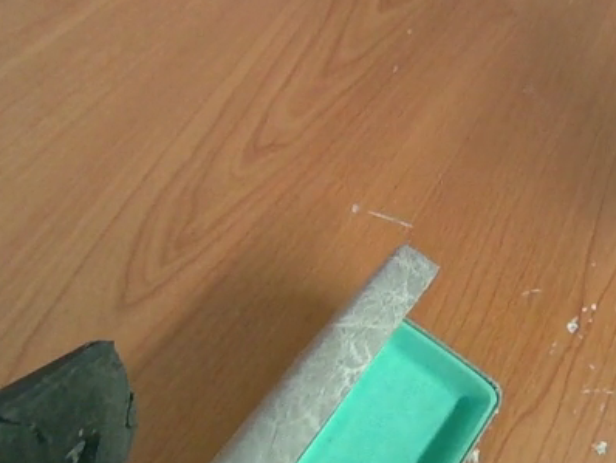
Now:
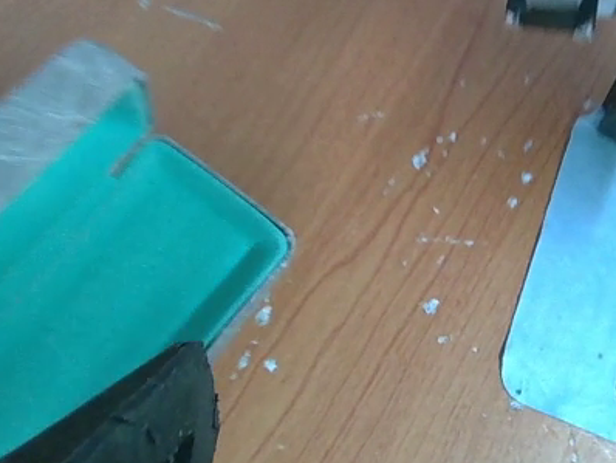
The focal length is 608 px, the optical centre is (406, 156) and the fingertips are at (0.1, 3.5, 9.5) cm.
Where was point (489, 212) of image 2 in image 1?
out of view
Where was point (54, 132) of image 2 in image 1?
[397, 308]
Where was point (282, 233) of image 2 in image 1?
[491, 386]
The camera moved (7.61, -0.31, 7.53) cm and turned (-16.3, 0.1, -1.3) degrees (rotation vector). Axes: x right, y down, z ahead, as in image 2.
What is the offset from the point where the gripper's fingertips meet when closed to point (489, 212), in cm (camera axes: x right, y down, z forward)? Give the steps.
In image 1: out of view, so can't triangulate
Depth ≈ 23.7 cm
Right of the camera = (x - centre x) · depth / focal length = (489 - 406) · 23.7 / 608 = 3.2 cm
Down from the camera = (y - centre y) · depth / focal length = (212 - 156) · 23.7 / 608 = 2.2 cm
Offset = (right, down, depth) - fingertips = (3.2, 2.2, 23.7) - (0.1, 3.5, 9.5) = (3.1, -1.3, 14.2) cm
Would the fingertips close on that exact spot? no
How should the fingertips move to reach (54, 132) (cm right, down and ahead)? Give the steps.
In image 1: (397, 308)
Lens distortion: small
Corrected for the turn = (397, 308) rotated by (16.3, -0.1, 1.3) degrees = (395, 132)
Parallax in x = 395 - 54 = 341 px
Pixels from centre = 395 - 406 = -11 px
Depth = (focal length · move right - pixels from centre · move ahead) / parallax = (608 · 7.61 - (-11) · 7.53) / 341 = (4626.88 - (-82.83)) / 341 = 4709.71 / 341 = 13.8 cm
Right of the camera = (x - centre x) · depth / focal length = (54 - 406) · 13.8 / 608 = -8.0 cm
Down from the camera = (y - centre y) · depth / focal length = (132 - 156) · 13.8 / 608 = -0.5 cm
Offset = (right, down, depth) - fingertips = (-8.0, -0.5, 13.8) - (0.1, 3.5, 9.5) = (-8.1, -4.0, 4.3) cm
Would the fingertips close on that exact spot? no
